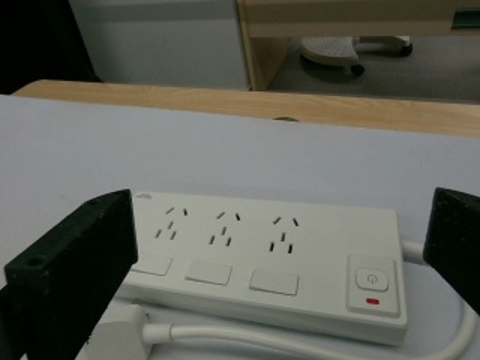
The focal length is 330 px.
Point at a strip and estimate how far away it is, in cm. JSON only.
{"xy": [264, 255], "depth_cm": 21.8}
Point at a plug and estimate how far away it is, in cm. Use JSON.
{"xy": [119, 335], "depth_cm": 18.8}
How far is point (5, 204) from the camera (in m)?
0.34
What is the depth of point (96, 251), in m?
0.07
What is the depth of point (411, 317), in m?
0.20
